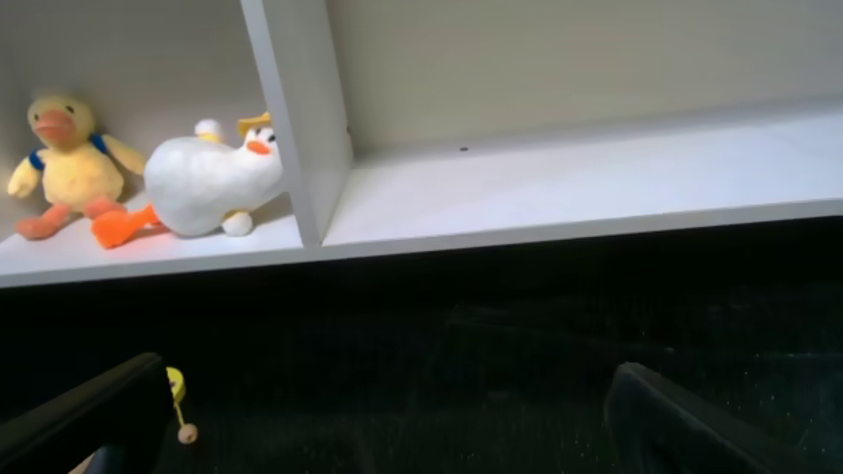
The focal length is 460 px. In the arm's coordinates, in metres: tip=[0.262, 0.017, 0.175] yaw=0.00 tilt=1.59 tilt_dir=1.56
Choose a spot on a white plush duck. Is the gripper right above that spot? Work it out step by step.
White plush duck: pixel (212, 179)
Where the gripper would land: below the picture
Error right in the picture ≈ -0.137 m
Error up in the picture ≈ 0.232 m
Picture right, in the arm's axes = (cos(yaw), sin(yaw)) = (cos(0.00), sin(0.00)) = (1.000, 0.000)
Picture up, in the arm's axes = (-sin(yaw), cos(yaw)) = (0.000, 1.000)
Move = error right * picture right + error up * picture up = -0.137 * (1.000, 0.000) + 0.232 * (0.000, 1.000) = (-0.137, 0.232) m
Target = tip + move = (0.262, 0.017) + (-0.137, 0.232) = (0.125, 0.249) m
Distance to move = sqrt((-0.137)^2 + 0.232^2) = 0.269 m
Lined up (within 0.02 m)? 0.269 >= 0.02, so no
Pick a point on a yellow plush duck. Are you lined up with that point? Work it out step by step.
Yellow plush duck: pixel (71, 165)
Where the gripper would land: below the picture
Error right in the picture ≈ -0.300 m
Error up in the picture ≈ 0.314 m
Picture right, in the arm's axes = (cos(yaw), sin(yaw)) = (cos(0.00), sin(0.00)) = (1.000, 0.000)
Picture up, in the arm's axes = (-sin(yaw), cos(yaw)) = (0.000, 1.000)
Move = error right * picture right + error up * picture up = -0.300 * (1.000, 0.000) + 0.314 * (0.000, 1.000) = (-0.300, 0.314) m
Target = tip + move = (0.262, 0.017) + (-0.300, 0.314) = (-0.038, 0.331) m
Distance to move = sqrt((-0.300)^2 + 0.314^2) = 0.434 m
Lined up (within 0.02 m)? 0.434 >= 0.02, so no
